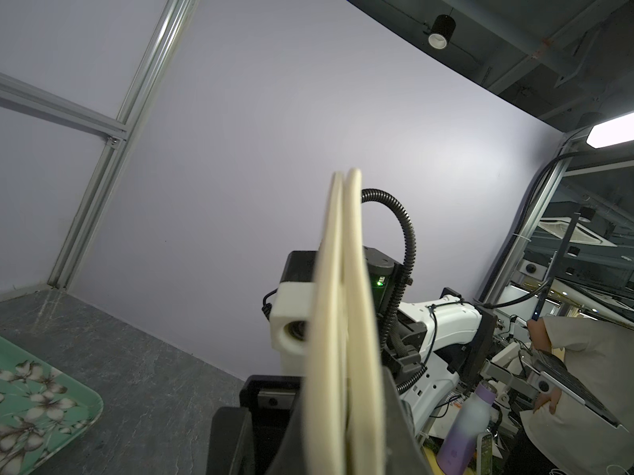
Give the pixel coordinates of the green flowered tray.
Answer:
[12,400]

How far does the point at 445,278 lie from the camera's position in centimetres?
71.9

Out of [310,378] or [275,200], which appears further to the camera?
[275,200]

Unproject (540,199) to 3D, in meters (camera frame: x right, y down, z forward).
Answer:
(0.615, -0.098, 0.676)

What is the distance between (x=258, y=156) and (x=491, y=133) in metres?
0.62

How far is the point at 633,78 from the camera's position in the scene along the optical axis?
5.234 ft

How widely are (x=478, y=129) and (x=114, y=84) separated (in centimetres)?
89.5

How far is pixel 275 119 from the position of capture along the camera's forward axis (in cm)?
70.0

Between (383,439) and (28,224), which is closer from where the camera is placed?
(383,439)

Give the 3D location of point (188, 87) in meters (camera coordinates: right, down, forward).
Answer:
(-0.319, -0.356, 0.705)

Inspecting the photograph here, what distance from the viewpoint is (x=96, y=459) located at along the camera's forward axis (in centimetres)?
42.1

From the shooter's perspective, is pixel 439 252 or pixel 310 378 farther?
pixel 439 252

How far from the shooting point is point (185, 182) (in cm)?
72.5

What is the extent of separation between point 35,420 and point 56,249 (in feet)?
1.38

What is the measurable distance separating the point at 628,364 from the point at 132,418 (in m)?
1.36

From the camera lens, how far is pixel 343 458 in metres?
0.06

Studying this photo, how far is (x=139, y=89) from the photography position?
69.5 centimetres

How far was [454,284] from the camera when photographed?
720mm
